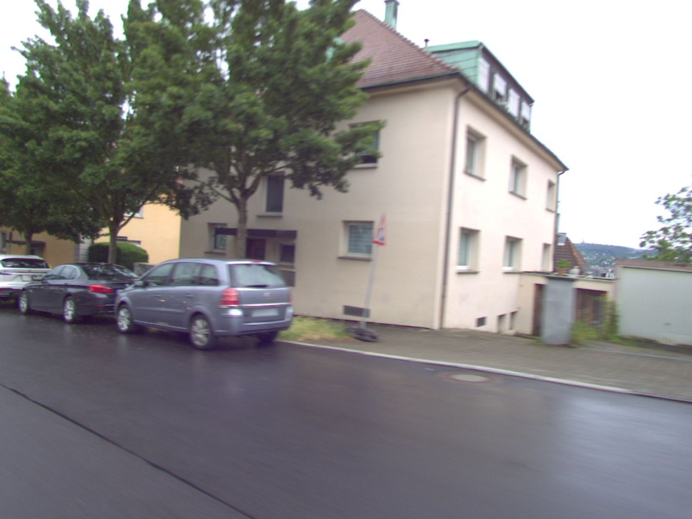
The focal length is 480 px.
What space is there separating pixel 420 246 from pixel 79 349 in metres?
10.3

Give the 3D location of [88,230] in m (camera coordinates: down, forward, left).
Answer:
(-1.31, 21.31, 11.67)

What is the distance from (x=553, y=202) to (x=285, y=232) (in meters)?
14.9

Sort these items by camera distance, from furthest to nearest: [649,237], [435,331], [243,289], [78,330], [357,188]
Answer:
[649,237] → [357,188] → [435,331] → [78,330] → [243,289]

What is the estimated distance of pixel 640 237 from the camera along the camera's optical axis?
1385 inches

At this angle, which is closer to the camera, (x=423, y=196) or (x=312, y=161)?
(x=312, y=161)

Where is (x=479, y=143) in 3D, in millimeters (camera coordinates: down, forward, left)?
(-3610, 15432, -4270)

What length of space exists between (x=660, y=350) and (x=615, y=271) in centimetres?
397

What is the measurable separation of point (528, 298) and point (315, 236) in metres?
9.44

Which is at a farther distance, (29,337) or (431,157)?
(431,157)

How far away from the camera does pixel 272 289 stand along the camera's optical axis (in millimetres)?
8563

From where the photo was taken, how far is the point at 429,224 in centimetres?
1297

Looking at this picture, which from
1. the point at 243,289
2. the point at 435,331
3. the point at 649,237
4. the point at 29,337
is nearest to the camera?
the point at 243,289

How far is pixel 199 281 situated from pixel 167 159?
4022mm

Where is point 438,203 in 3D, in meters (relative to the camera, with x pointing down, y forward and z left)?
(-1.46, 12.87, -2.47)

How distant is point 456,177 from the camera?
1341 cm

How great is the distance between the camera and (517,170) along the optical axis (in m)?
19.6

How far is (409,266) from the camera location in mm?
13307

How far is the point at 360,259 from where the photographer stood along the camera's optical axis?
1417 centimetres

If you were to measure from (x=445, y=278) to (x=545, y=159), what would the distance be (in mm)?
11572

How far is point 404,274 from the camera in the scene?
13.4 metres

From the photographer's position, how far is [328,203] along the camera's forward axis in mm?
14963
